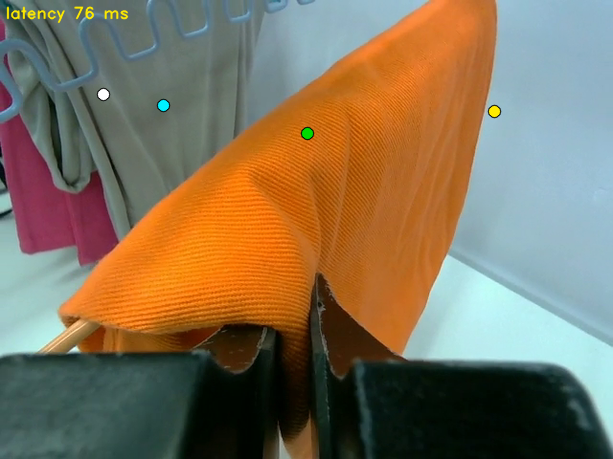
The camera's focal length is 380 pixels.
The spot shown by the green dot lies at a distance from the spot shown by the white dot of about 28.5 cm.
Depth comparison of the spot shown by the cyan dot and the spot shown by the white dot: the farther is the spot shown by the cyan dot.
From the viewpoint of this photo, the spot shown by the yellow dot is 48.1 cm away.
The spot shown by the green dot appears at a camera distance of 12.8 cm.
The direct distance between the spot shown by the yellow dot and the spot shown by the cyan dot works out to 40.4 cm.
